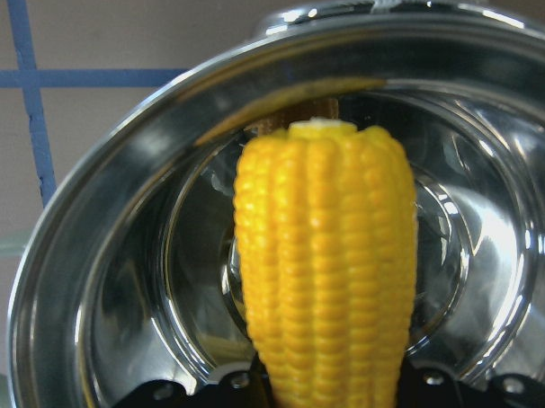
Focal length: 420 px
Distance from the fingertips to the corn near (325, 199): 7.7 centimeters.
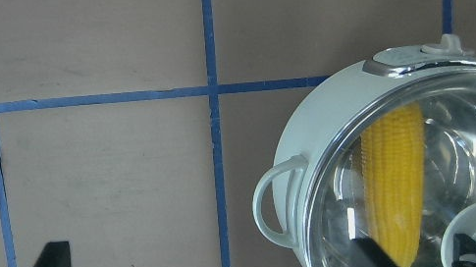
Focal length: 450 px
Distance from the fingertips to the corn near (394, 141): 28.3 centimeters.
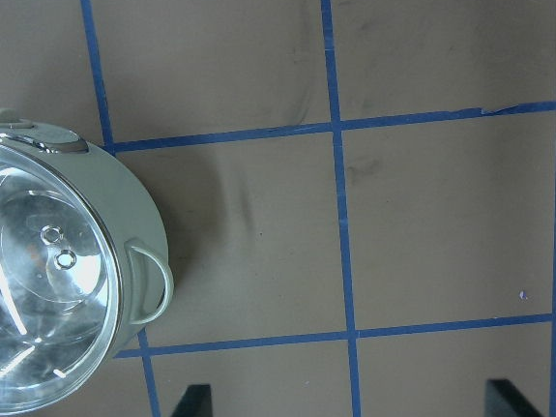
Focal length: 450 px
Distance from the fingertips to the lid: 39.4 centimeters.
